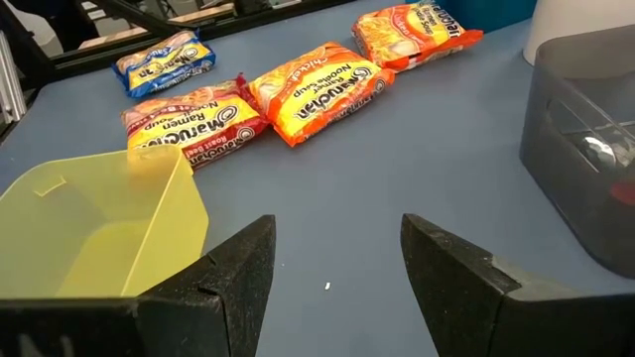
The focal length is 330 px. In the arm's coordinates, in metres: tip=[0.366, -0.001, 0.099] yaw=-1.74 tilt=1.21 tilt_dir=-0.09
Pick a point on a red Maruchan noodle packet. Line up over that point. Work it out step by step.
Red Maruchan noodle packet: at (208, 120)
Where the gripper would land: (372, 348)
Offset right in the picture ~ -0.122 m
Offset up in the picture ~ 0.188 m
Picture right, in the arm's axes = (cos(yaw), sin(yaw)) = (cos(-1.74), sin(-1.74)) = (-0.168, -0.986)
Picture up, in the arm's axes = (-sin(yaw), cos(yaw)) = (0.986, -0.168)
Move = offset right * picture right + offset up * picture up = -0.122 * (-0.168, -0.986) + 0.188 * (0.986, -0.168) = (0.206, 0.089) m
Goal = tip + move = (0.366, -0.001) + (0.206, 0.089) = (0.572, 0.088) m
Length of the move = sqrt(0.206**2 + 0.089**2) = 0.224 m
Lined up already (within 0.02 m)? 0.224 >= 0.02, so no
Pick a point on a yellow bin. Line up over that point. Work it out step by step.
Yellow bin: at (104, 219)
Where the gripper would land: (372, 348)
Offset right in the picture ~ -0.207 m
Offset up in the picture ~ 0.109 m
Picture right, in the arm's axes = (cos(yaw), sin(yaw)) = (cos(-1.74), sin(-1.74)) = (-0.168, -0.986)
Picture up, in the arm's axes = (-sin(yaw), cos(yaw)) = (0.986, -0.168)
Move = offset right * picture right + offset up * picture up = -0.207 * (-0.168, -0.986) + 0.109 * (0.986, -0.168) = (0.142, 0.186) m
Goal = tip + move = (0.366, -0.001) + (0.142, 0.186) = (0.508, 0.185) m
Length of the move = sqrt(0.142**2 + 0.186**2) = 0.234 m
Lined up already (within 0.02 m)? 0.234 >= 0.02, so no
